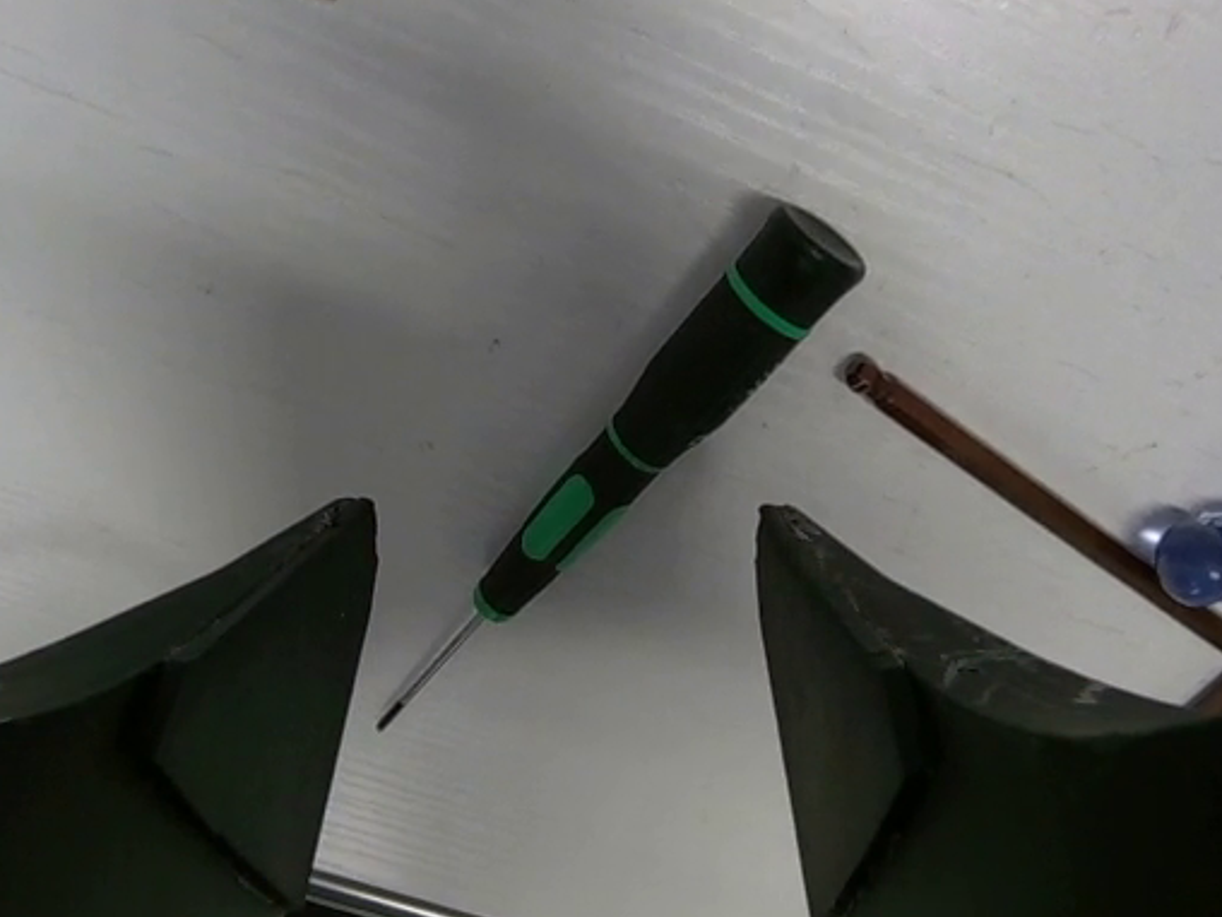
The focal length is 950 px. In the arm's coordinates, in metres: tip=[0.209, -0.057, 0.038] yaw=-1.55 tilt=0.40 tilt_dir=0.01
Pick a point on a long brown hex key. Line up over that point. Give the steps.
Long brown hex key: at (936, 434)
Going straight down, the gripper lands at: (566, 452)
Error right in the picture ~ 0.066 m
Error up in the picture ~ 0.003 m
Picture right, in the arm's axes = (cos(yaw), sin(yaw)) = (cos(-1.55), sin(-1.55)) = (0.021, -1.000)
Picture up, in the arm's axes = (-sin(yaw), cos(yaw)) = (1.000, 0.021)
Move = error right * picture right + error up * picture up = 0.066 * (0.021, -1.000) + 0.003 * (1.000, 0.021) = (0.004, -0.066) m
Target = tip + move = (0.209, -0.057) + (0.004, -0.066) = (0.213, -0.123) m
Distance to move = sqrt(0.004**2 + (-0.066)**2) = 0.066 m
Lined up before moving (within 0.02 m)? 0.066 >= 0.02, so no
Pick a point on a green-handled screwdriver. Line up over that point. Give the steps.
Green-handled screwdriver: at (797, 265)
Going straight down, the gripper lands at: (566, 452)
Error right in the picture ~ 0.036 m
Error up in the picture ~ 0.038 m
Picture right, in the arm's axes = (cos(yaw), sin(yaw)) = (cos(-1.55), sin(-1.55)) = (0.021, -1.000)
Picture up, in the arm's axes = (-sin(yaw), cos(yaw)) = (1.000, 0.021)
Move = error right * picture right + error up * picture up = 0.036 * (0.021, -1.000) + 0.038 * (1.000, 0.021) = (0.039, -0.035) m
Target = tip + move = (0.209, -0.057) + (0.039, -0.035) = (0.248, -0.092) m
Distance to move = sqrt(0.039**2 + (-0.035)**2) = 0.052 m
Lined up before moving (within 0.02 m)? 0.052 >= 0.02, so no
